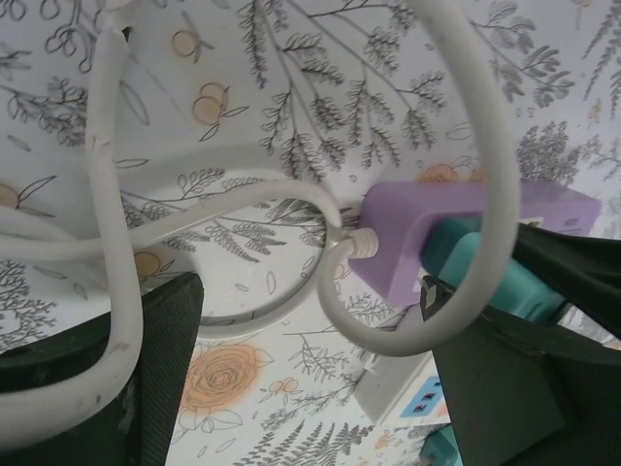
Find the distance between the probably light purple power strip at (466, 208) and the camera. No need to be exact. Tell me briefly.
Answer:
The camera is 0.16 m from the probably light purple power strip at (466, 208).
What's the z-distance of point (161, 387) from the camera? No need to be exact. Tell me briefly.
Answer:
0.11 m from the camera.
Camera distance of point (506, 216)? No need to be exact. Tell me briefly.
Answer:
About 0.07 m from the camera.
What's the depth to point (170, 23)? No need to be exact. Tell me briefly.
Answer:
Around 0.11 m.
